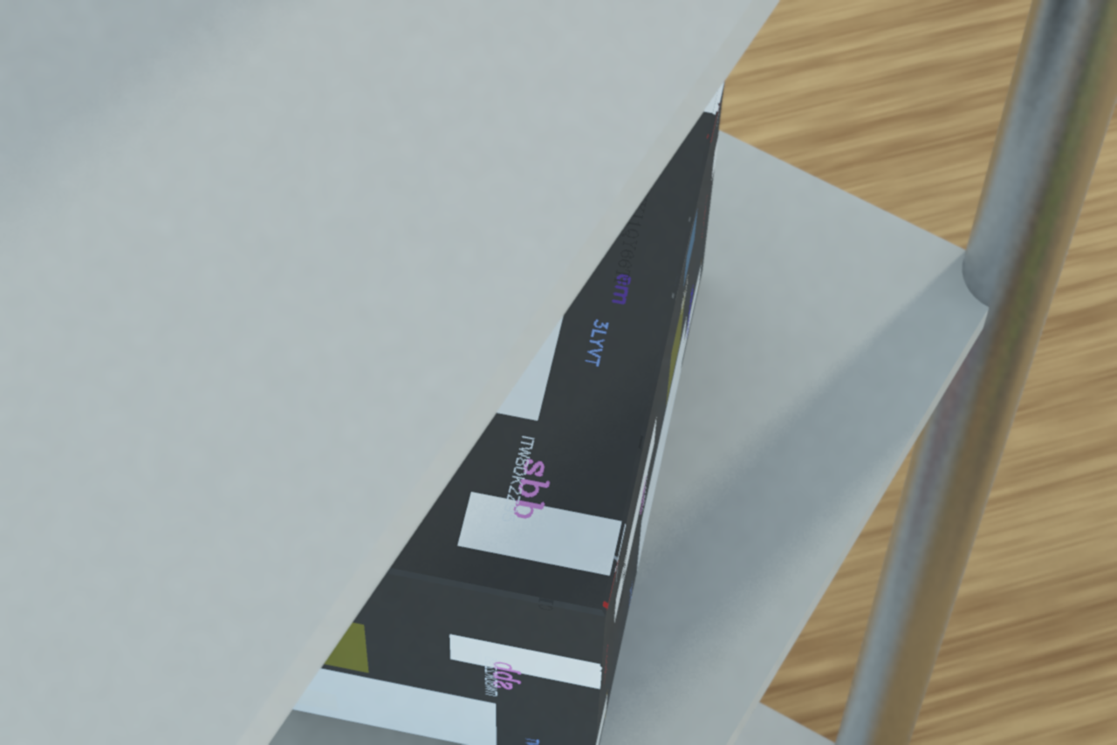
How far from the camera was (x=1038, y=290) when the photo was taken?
60.3 cm

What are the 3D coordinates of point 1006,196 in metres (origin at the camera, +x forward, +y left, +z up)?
(0.577, -0.090, 0.035)

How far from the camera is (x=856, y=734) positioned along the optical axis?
820mm

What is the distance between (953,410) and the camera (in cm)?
65.2

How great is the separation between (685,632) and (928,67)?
18.15 inches

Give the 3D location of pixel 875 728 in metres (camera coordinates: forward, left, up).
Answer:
(0.809, -0.090, -0.101)

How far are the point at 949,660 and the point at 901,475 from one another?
0.065 metres

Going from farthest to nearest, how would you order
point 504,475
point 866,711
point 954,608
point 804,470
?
1. point 954,608
2. point 866,711
3. point 804,470
4. point 504,475

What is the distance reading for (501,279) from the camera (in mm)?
287

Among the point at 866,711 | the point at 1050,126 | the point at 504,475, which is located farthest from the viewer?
the point at 866,711

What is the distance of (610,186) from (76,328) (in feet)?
0.183

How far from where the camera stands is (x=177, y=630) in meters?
0.268

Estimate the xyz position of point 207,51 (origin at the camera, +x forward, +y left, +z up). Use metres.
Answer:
(0.301, 0.037, 0.034)

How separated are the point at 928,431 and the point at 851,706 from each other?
165mm

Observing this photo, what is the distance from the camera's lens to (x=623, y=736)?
0.561 m

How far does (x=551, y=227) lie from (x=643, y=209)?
0.807 ft

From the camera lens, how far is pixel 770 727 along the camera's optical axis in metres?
0.860

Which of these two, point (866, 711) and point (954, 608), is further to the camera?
point (954, 608)

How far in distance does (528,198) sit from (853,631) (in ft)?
1.999

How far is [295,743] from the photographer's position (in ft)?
1.833

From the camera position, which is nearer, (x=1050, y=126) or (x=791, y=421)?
(x=1050, y=126)

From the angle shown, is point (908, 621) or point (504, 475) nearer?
point (504, 475)

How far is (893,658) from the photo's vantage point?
768 millimetres
